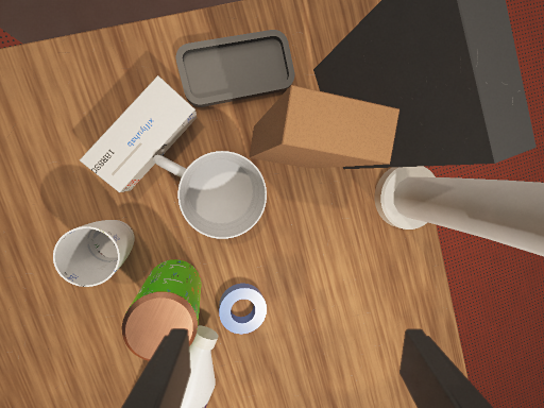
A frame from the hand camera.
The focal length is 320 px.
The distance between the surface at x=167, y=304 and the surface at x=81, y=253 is 13 centimeters.
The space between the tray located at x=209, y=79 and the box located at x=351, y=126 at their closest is 4 centimeters.
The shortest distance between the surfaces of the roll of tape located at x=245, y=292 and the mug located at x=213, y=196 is 8 centimeters.
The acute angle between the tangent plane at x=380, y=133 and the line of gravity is 90°.
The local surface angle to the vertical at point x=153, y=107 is 90°.
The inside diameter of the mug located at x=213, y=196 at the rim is 9 centimeters.
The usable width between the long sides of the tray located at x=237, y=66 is 6 centimeters.
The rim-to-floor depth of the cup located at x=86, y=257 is 8 centimeters.
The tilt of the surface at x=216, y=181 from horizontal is 0°.
